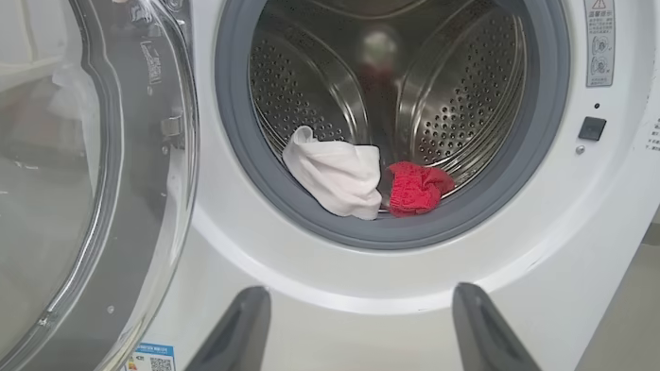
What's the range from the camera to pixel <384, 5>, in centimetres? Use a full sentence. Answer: The camera sees pixel <384, 5> at a depth of 74.7 cm.
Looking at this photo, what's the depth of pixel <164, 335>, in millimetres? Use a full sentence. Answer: The depth of pixel <164, 335> is 566 mm.
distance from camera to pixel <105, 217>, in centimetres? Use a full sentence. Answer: Pixel <105, 217> appears at a camera distance of 34.7 cm.
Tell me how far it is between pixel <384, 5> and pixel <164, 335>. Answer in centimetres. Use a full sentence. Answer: The distance of pixel <384, 5> from pixel <164, 335> is about 57.2 cm.
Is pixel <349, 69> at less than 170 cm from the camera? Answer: Yes.
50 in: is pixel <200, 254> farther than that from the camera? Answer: No.
